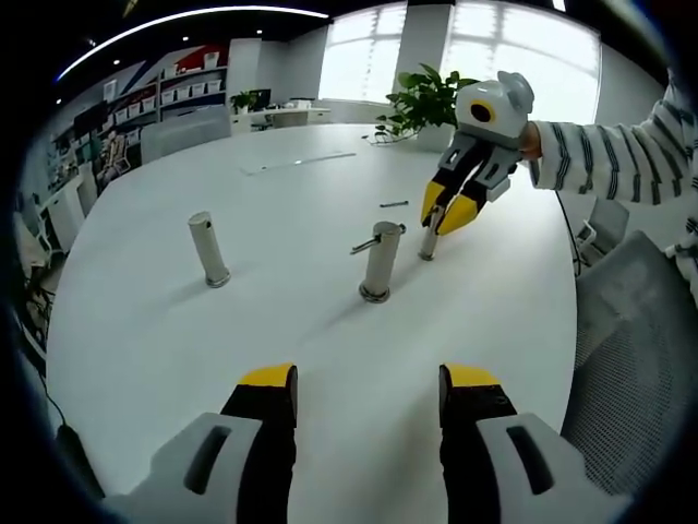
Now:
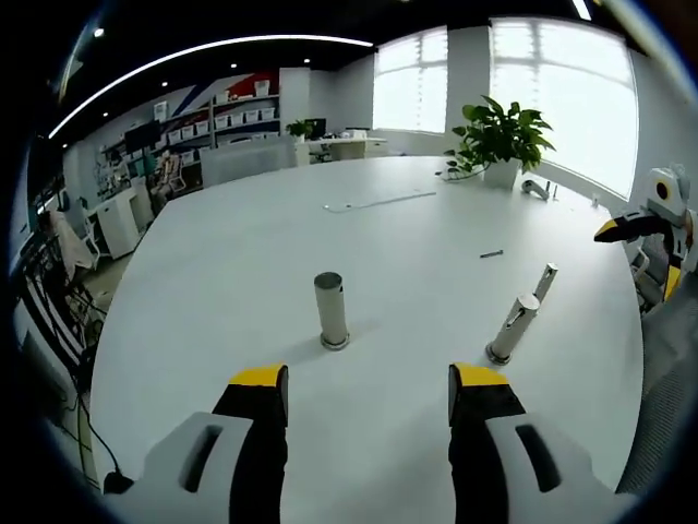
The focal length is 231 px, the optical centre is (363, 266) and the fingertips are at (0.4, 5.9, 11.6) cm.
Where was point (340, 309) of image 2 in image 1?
[213, 246]
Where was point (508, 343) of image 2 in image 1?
[378, 278]
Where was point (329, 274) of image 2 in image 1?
[201, 213]
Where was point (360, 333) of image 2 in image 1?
[241, 272]
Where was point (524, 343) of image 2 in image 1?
[410, 285]
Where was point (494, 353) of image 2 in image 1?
[368, 291]
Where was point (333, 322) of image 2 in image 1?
[209, 259]
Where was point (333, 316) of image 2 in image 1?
[208, 253]
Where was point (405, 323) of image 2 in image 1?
[283, 263]
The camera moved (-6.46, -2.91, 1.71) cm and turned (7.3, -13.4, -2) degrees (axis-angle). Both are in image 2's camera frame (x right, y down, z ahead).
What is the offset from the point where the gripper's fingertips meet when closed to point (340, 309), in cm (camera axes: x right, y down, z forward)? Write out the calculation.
Match in image 1: (213, 246)
Lens distortion: too large to triangulate
Depth by eye ≈ 16.3 cm
Right of the camera = (x − centre x) × depth ÷ focal length = (340 − 363) × 16.3 ÷ 231 = -1.6 cm
Down from the camera = (y − centre y) × depth ÷ focal length = (309 − 266) × 16.3 ÷ 231 = 3.0 cm
From the fingertips = (right, down, depth) − fingertips = (-1.6, 3.0, 16.3) − (0.4, 5.9, 11.6) = (-2.0, -2.9, 4.7) cm
Would the fingertips close on that exact spot? no
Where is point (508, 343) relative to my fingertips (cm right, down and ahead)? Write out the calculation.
Match in image 1: (378, 278)
Lens distortion: too large to triangulate
Depth by eye ≈ 14.9 cm
Right of the camera ≈ 11.5 cm
Down from the camera ≈ 6.1 cm
From the fingertips = (right, down, depth) − fingertips = (11.5, 6.1, 14.9) − (0.4, 5.9, 11.6) = (11.1, 0.2, 3.3) cm
Would the fingertips close on that exact spot? no
